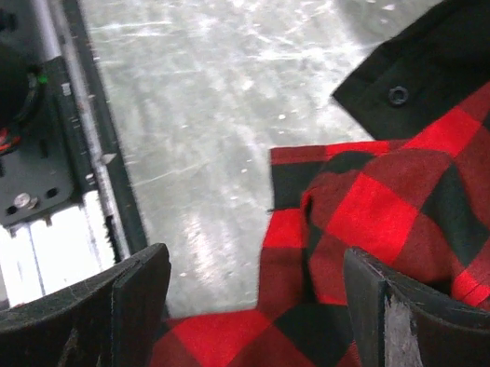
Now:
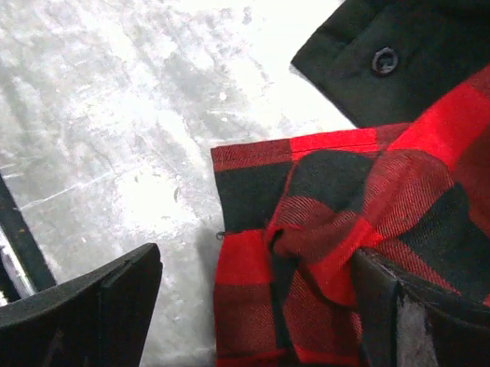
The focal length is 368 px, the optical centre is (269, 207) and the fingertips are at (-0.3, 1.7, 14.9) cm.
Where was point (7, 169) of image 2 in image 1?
[130, 158]
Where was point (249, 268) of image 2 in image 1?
[287, 236]
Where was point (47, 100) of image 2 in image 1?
[163, 114]
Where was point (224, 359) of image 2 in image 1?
[263, 304]
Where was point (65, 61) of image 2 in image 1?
[180, 90]
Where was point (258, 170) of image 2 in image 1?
[300, 166]
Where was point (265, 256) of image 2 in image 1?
[300, 228]
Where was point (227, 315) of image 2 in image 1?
[268, 271]
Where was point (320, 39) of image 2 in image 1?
[352, 80]
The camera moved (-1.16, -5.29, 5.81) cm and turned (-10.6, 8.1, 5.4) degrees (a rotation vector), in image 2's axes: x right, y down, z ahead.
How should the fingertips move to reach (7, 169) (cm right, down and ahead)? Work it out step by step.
In image 1: (130, 158)
Lens distortion: small
Corrected for the turn = (130, 158) rotated by (10.6, -8.1, -5.4) degrees = (51, 98)
Shift in y = 98 − 169 = -71 px
Pixels from centre = 98 − 207 = -109 px
Depth = (focal length × move down − pixels from centre × move ahead) / shift = (368 × (-5.29) − (-109) × 5.81) / (-71) = (-1946.72 − (-633.29)) / (-71) = -1313.43 / (-71) = 18.5 cm
Right of the camera ≈ -13.3 cm
Down from the camera ≈ -2.0 cm
Offset = (right, down, depth) − fingertips = (-13.3, -2.0, 18.5) − (-0.3, 1.7, 14.9) = (-13.0, -3.7, 3.6) cm
Between the fingers? no
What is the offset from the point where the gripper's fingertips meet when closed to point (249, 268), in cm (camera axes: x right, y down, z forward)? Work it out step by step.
In image 1: (287, 236)
Lens distortion: small
Corrected for the turn = (287, 236) rotated by (10.6, -8.1, -5.4) degrees = (234, 168)
Shift in y = 168 − 268 = -100 px
Pixels from centre = 168 − 207 = -39 px
Depth = (focal length × move down − pixels from centre × move ahead) / shift = (368 × (-5.29) − (-39) × 5.81) / (-100) = (-1946.72 − (-226.59)) / (-100) = -1720.13 / (-100) = 17.2 cm
Right of the camera = (x − centre x) × depth / focal length = (249 − 269) × 17.2 / 368 = -0.9 cm
Down from the camera = (y − centre y) × depth / focal length = (268 − 207) × 17.2 / 368 = 2.9 cm
Offset = (right, down, depth) − fingertips = (-0.9, 2.9, 17.2) − (-0.3, 1.7, 14.9) = (-0.6, 1.2, 2.3) cm
Between the fingers? no
